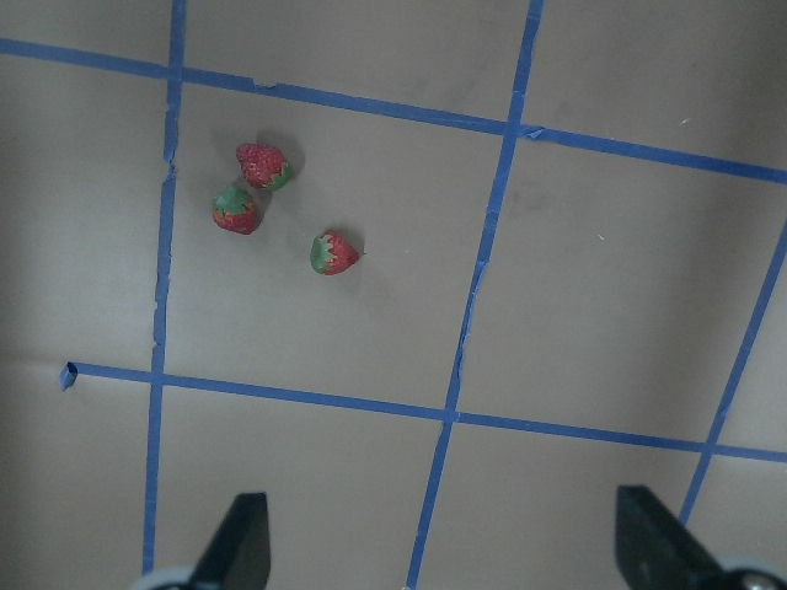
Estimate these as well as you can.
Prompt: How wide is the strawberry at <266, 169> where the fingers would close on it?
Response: I'd estimate 33 millimeters.

